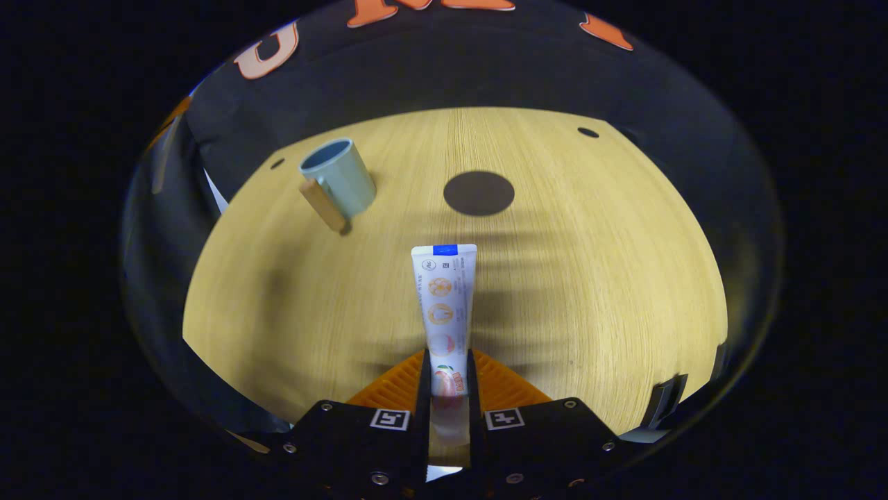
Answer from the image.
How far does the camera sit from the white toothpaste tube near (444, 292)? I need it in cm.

roughly 11.1 cm

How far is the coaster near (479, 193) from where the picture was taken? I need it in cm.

roughly 26.3 cm

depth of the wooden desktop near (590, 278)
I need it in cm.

roughly 18.6 cm

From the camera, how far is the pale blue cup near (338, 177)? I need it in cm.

roughly 21.4 cm

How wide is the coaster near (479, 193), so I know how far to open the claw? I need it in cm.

roughly 8.9 cm

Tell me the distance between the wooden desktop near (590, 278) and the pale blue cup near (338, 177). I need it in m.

roughly 0.293 m

